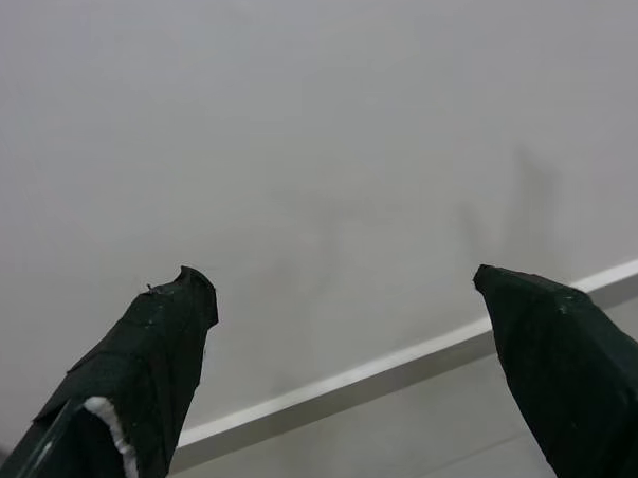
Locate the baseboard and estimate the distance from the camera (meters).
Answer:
(402, 366), 0.704 meters

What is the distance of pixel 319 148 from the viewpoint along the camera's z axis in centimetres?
42.9

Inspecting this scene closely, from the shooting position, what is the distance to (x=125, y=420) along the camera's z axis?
62mm

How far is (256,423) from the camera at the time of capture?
2.311 feet

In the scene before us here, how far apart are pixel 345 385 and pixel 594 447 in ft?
2.203

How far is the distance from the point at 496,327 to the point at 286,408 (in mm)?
663

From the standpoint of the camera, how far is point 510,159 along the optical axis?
0.493 metres

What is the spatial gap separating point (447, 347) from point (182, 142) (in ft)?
1.695

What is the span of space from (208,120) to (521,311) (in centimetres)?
35.8

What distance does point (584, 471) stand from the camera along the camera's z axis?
68 millimetres

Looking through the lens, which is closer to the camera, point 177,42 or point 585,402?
point 585,402

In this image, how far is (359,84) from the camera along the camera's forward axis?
398 mm

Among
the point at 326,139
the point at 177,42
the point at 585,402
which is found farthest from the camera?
the point at 326,139

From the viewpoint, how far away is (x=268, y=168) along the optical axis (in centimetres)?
43.2

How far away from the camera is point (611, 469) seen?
0.210 ft

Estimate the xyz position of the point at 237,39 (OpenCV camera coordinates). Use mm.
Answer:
(-68, -166, 355)

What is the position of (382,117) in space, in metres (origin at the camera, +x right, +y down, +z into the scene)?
(0.063, -0.119, 0.423)

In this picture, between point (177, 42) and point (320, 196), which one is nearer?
point (177, 42)
